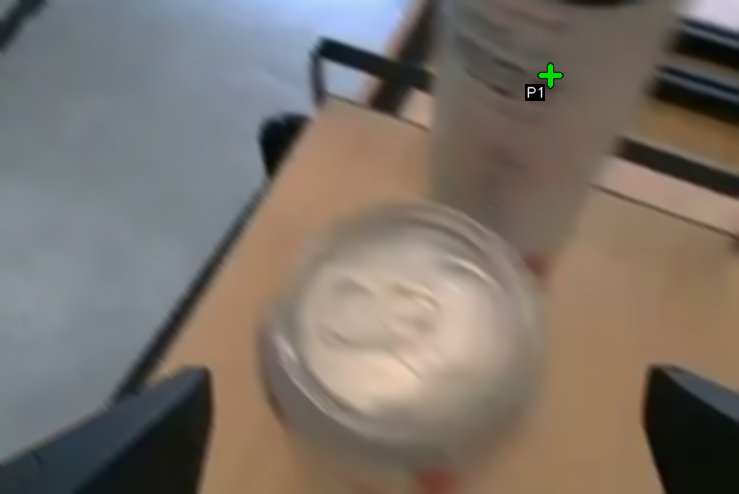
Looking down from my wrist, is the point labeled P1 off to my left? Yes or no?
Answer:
no
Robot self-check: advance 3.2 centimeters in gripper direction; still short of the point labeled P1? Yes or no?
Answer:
yes
